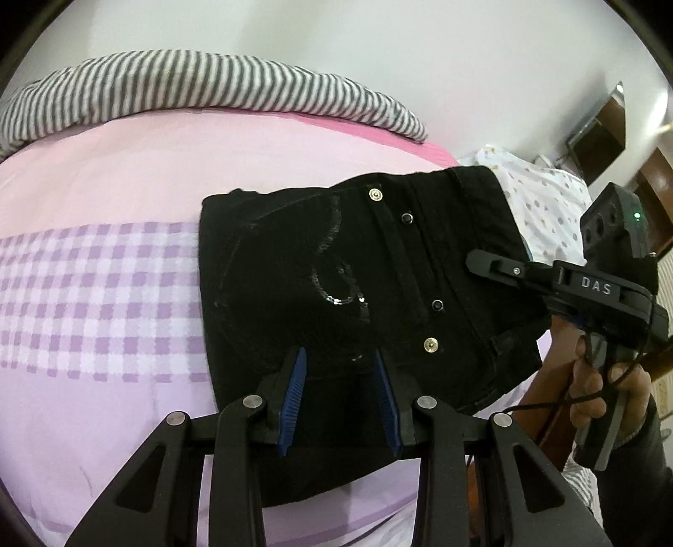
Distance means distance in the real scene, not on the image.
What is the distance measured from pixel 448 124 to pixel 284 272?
0.810 metres

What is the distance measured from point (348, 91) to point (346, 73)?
134mm

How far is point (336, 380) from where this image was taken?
12.8cm

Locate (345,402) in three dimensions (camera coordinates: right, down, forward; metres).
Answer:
(0.004, 0.062, 0.126)

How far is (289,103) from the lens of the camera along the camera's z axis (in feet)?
1.144

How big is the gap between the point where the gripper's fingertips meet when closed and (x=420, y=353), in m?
0.053

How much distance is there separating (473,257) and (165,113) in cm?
42.6

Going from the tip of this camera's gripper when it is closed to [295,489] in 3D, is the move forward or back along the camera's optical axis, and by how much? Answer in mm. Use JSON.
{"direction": "back", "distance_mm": 21}

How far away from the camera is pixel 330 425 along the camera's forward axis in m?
0.121

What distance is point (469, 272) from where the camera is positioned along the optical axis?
6.56 inches

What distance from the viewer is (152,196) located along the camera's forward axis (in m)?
0.190

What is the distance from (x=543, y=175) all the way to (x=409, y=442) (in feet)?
4.069

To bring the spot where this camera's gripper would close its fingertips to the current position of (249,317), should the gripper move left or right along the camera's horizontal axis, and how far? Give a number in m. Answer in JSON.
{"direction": "left", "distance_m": 0.045}

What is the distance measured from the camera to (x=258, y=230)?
139 millimetres

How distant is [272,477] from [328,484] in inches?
1.40

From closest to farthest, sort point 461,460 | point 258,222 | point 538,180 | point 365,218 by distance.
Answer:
1. point 461,460
2. point 258,222
3. point 365,218
4. point 538,180

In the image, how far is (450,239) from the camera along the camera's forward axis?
0.579 feet

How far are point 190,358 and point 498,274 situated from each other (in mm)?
217

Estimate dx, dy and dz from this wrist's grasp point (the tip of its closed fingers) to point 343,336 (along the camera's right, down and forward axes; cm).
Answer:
(0.4, -0.7, 0.7)

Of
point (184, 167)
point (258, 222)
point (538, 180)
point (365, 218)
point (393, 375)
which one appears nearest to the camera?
point (393, 375)

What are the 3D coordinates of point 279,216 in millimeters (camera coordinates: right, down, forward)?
(-34, -39, 145)

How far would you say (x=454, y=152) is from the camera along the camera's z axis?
30.29 inches

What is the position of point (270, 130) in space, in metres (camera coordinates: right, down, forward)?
(-0.098, -0.225, 0.322)

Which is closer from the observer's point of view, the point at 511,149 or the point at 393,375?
the point at 393,375

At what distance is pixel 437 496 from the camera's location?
0.040m

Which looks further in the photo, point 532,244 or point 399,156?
point 532,244

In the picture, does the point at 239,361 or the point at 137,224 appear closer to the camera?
the point at 239,361
